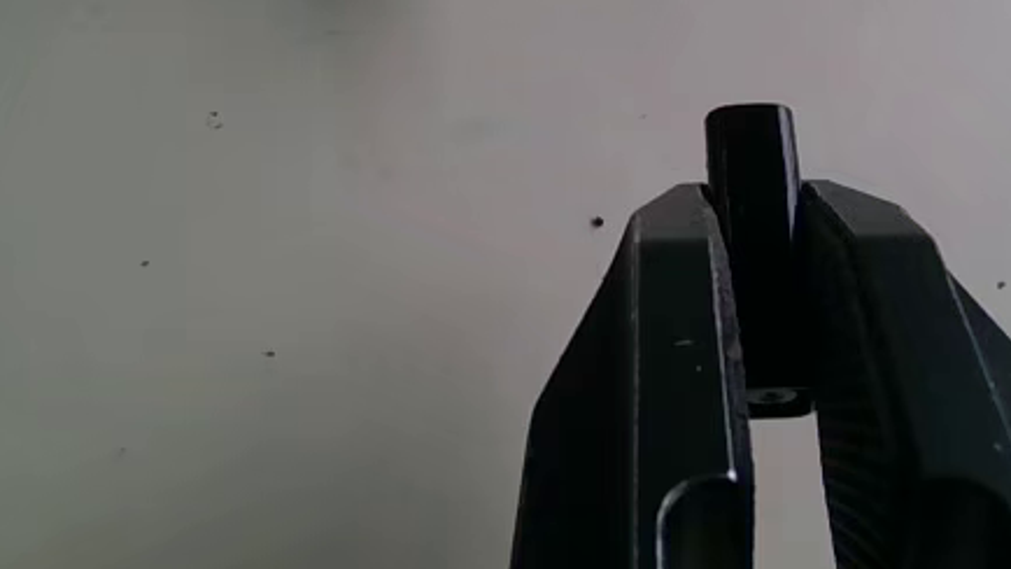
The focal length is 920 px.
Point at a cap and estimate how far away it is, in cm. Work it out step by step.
Position in the image: (755, 187)
Edge pixels: (748, 103), (774, 414)
Apparent span = sqrt((774 - 748)^2 + (414 - 103)^2) = 312 px
True span: about 3.2 cm
Depth = focal length * true span / apparent span = 920 * 3.2 / 312 = 9.4 cm
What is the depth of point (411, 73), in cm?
16.3
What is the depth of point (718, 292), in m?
0.07
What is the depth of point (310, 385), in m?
0.12
